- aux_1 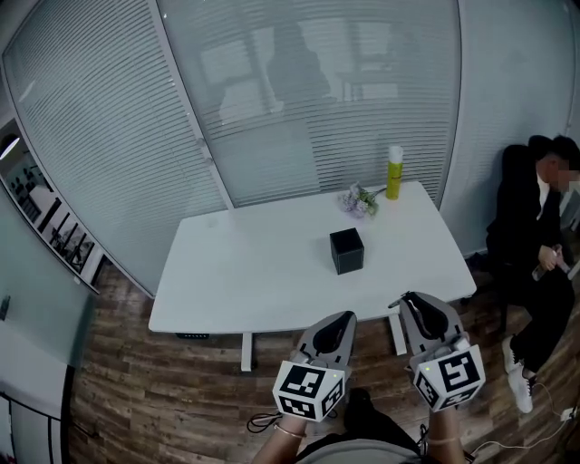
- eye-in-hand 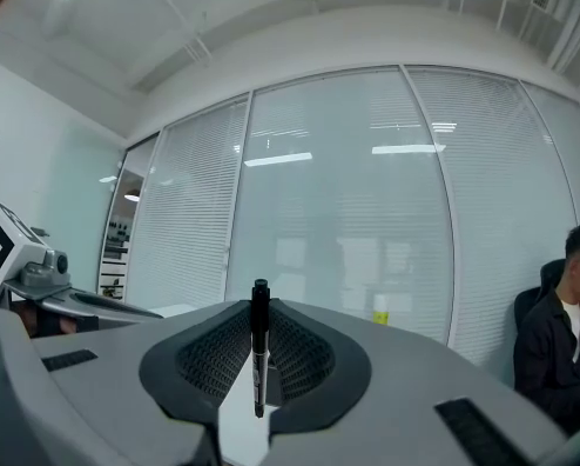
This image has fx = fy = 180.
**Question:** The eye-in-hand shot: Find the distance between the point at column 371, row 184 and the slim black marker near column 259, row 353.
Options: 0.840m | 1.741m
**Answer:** 0.840m

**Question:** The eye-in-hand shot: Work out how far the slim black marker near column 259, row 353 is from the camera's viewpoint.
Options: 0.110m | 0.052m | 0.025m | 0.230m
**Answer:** 0.110m

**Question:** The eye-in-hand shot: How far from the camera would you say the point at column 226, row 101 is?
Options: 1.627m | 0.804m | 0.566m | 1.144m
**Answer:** 1.144m

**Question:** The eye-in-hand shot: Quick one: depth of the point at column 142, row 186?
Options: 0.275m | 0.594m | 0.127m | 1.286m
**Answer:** 1.286m

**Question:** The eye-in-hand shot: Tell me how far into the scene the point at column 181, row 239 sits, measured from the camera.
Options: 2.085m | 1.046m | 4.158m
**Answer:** 1.046m

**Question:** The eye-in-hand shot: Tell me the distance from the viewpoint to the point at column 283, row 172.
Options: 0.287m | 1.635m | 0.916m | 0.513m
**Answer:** 0.916m

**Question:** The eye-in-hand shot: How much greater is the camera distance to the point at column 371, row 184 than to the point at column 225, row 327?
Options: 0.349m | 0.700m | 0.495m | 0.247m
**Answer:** 0.700m

